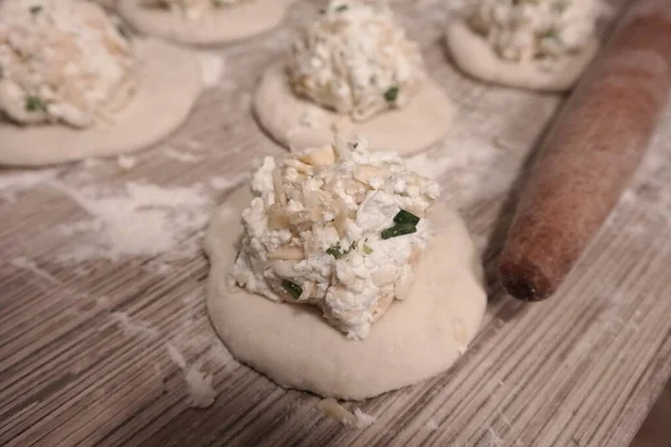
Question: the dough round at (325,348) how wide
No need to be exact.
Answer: 4 inches

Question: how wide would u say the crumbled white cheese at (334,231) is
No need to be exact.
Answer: 3 inches

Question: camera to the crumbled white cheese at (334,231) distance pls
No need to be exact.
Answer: 12 inches

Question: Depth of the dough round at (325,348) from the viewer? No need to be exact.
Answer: 13 inches

